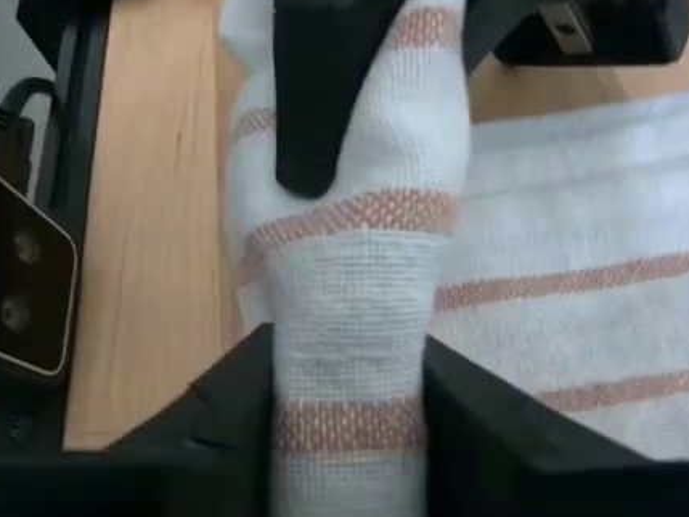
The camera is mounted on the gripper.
Input: Which is the more faraway one, the spot at pixel (x=236, y=387) or the spot at pixel (x=673, y=284)?
Output: the spot at pixel (x=673, y=284)
